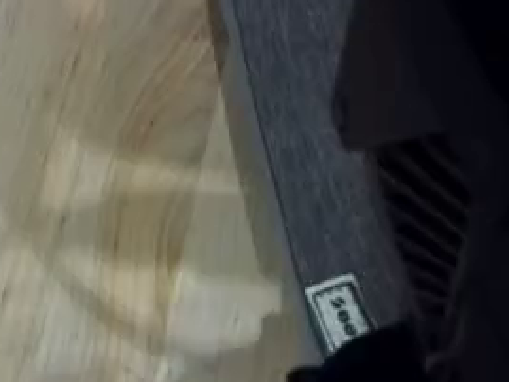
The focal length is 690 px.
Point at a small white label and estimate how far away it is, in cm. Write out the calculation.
Location: (335, 311)
Edges: (314, 321), (360, 304)
Size in pixels = sqrt((360 - 314)**2 + (321 - 304)**2) = 49 px
Real size ~ 1.6 cm
Depth = focal length * real size / size in pixels = 690 * 1.6 / 49 = 22.5 cm
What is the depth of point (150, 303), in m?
0.264
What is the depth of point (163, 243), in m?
0.266
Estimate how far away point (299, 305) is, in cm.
23.2
